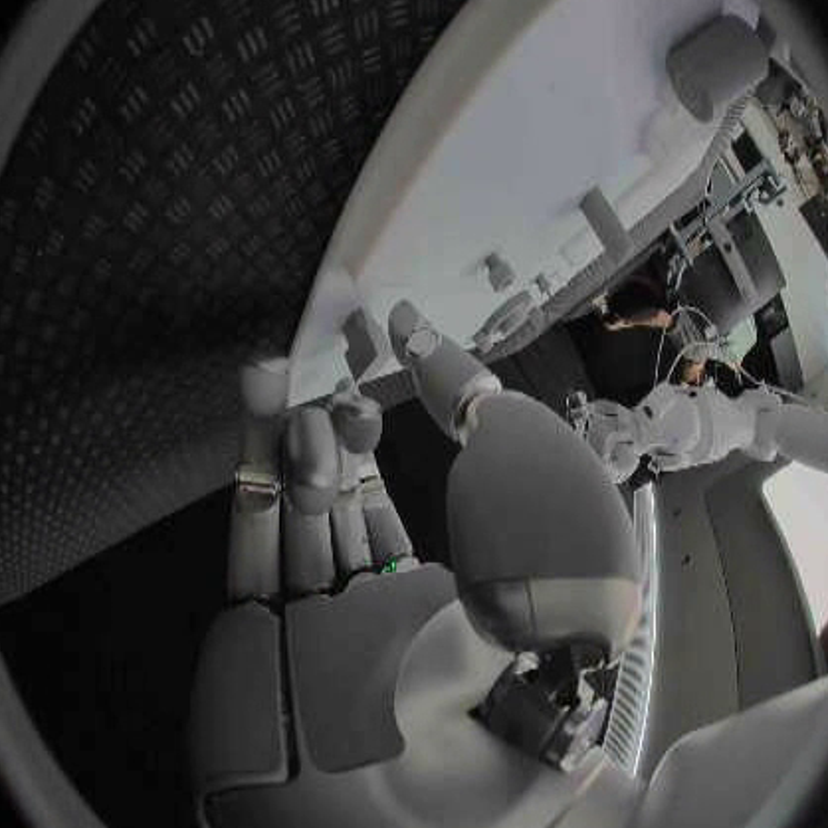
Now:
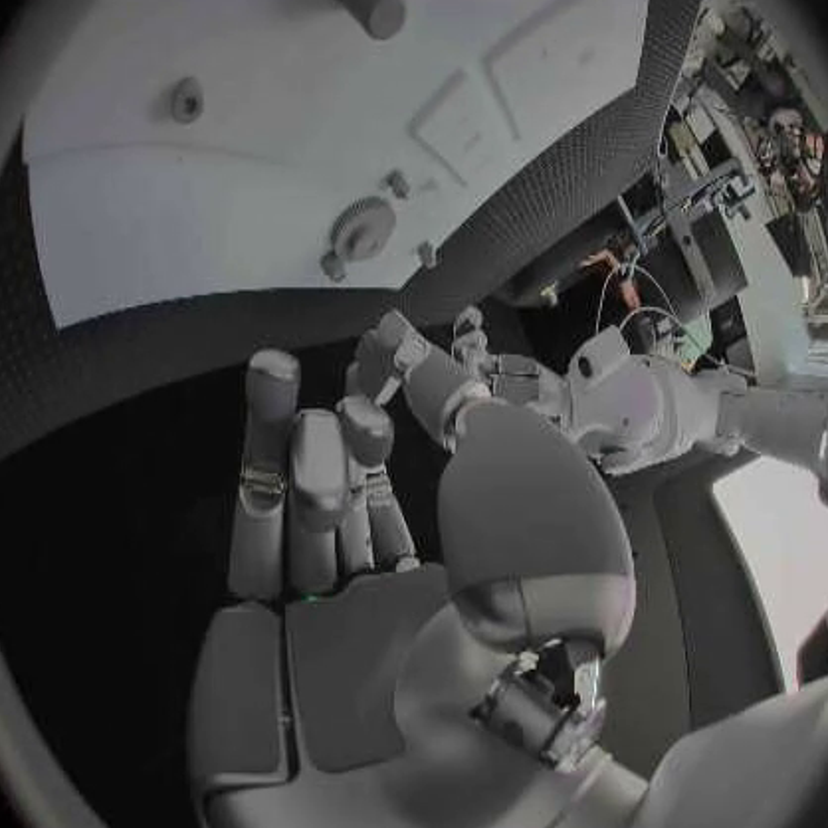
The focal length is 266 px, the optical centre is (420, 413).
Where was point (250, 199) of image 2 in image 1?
[460, 307]
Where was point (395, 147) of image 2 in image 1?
[549, 261]
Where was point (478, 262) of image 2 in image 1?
[558, 305]
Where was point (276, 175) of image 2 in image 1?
[482, 291]
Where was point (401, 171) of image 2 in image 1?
[544, 272]
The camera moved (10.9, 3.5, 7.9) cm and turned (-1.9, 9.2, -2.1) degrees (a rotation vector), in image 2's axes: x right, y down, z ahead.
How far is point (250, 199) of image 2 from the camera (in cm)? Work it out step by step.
Same point in image 1: (460, 307)
Lens distortion: too large to triangulate
Estimated depth ≈ 12.7 cm
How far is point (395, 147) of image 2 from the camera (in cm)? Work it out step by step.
Same point in image 1: (549, 261)
Lens distortion: too large to triangulate
Estimated depth ≈ 15.6 cm
